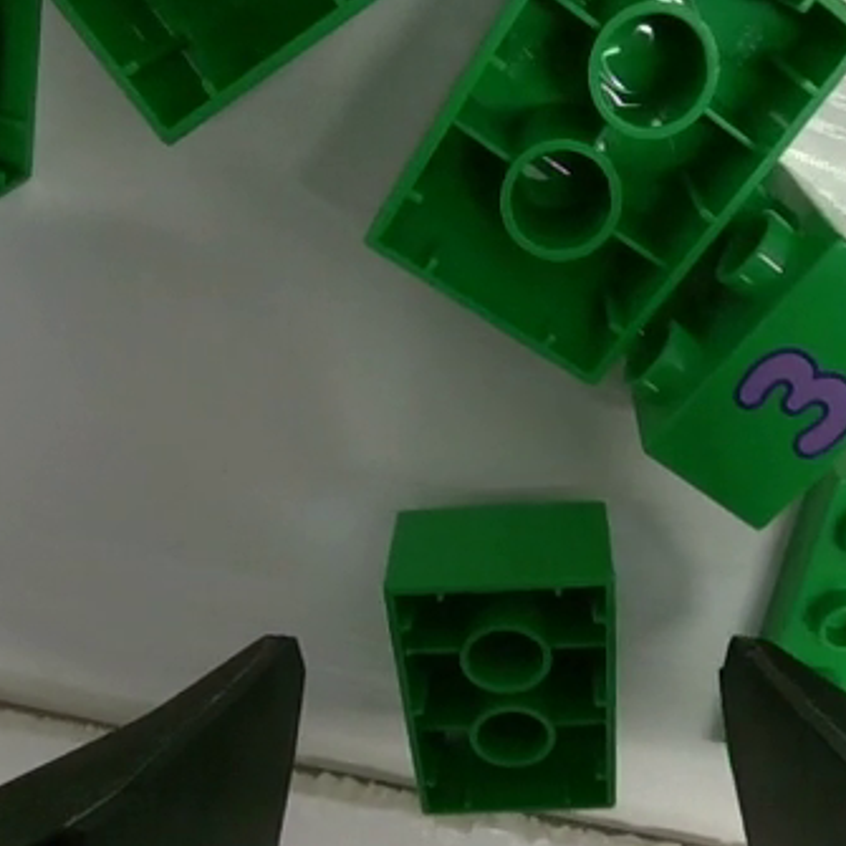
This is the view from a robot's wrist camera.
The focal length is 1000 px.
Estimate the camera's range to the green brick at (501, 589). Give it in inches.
Approximately 5.3 in
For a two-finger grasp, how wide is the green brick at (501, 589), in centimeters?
Approximately 3.1 cm
